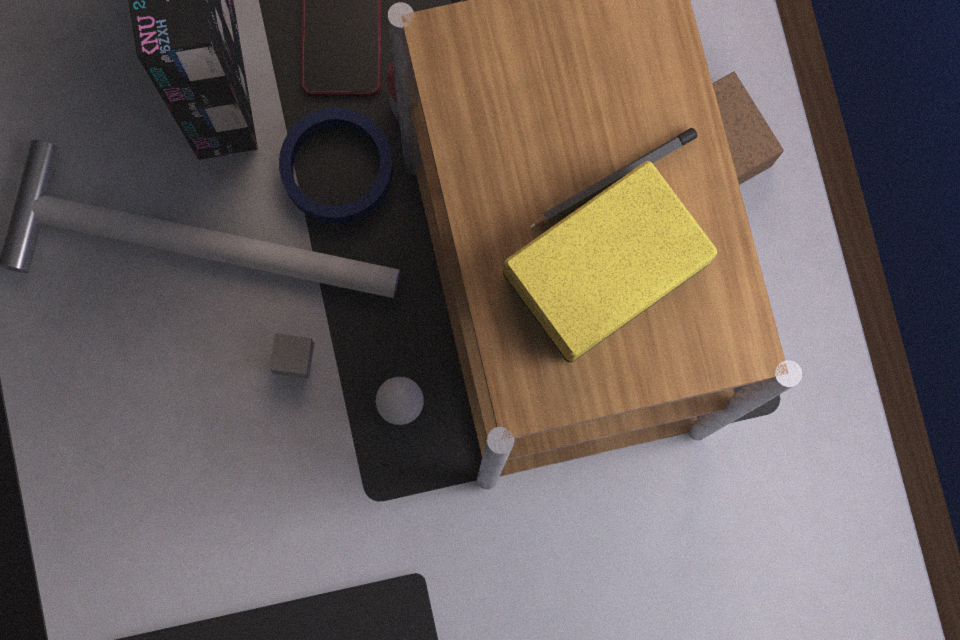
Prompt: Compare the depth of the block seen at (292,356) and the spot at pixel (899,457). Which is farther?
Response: The spot at pixel (899,457).

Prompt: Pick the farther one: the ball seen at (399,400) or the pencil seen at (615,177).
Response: The ball.

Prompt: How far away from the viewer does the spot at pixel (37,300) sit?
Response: About 1.40 meters.

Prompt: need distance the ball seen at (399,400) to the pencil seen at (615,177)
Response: About 0.39 meters.

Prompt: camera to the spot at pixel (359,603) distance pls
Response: About 1.36 meters.

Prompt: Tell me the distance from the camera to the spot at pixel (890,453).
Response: About 1.40 meters.

